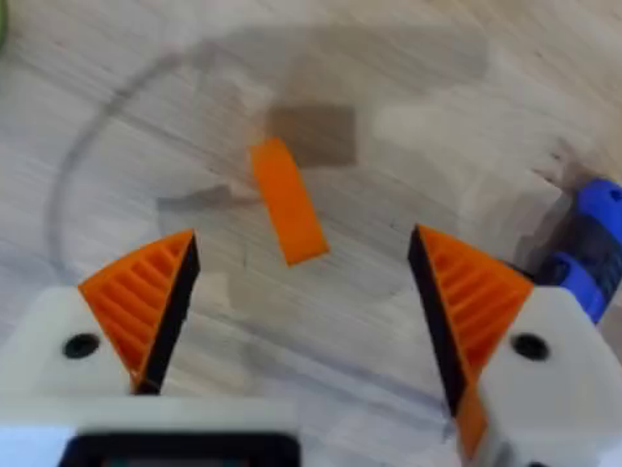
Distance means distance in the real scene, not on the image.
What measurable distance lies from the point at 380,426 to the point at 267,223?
182 millimetres

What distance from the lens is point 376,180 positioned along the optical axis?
0.969 ft

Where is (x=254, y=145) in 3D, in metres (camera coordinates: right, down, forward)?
(-0.032, -0.049, 0.265)

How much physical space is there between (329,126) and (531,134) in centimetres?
13.0

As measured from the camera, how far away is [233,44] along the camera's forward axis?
0.257 metres

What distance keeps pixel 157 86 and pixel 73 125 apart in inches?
2.01

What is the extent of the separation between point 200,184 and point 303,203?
0.090 m

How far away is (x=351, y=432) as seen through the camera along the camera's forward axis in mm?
356

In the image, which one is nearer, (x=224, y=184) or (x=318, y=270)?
(x=224, y=184)

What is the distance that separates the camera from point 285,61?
264mm

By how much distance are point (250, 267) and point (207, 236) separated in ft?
0.111

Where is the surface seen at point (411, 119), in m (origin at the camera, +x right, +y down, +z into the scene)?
(0.060, -0.068, 0.287)

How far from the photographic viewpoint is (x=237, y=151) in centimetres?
27.5

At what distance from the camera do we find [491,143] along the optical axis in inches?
11.85

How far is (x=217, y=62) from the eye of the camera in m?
0.258

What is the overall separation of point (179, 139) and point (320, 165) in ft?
0.275

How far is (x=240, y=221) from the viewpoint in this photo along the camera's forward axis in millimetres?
288

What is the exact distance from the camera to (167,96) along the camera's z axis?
0.259 metres

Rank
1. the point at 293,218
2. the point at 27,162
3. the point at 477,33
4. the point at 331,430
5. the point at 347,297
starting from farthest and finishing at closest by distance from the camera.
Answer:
the point at 331,430, the point at 347,297, the point at 477,33, the point at 27,162, the point at 293,218

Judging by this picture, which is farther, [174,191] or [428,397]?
[428,397]

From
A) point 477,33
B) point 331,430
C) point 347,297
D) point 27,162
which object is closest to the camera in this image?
point 27,162

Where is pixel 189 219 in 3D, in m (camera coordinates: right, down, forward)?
(-0.073, -0.008, 0.282)

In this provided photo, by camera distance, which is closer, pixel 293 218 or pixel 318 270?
pixel 293 218
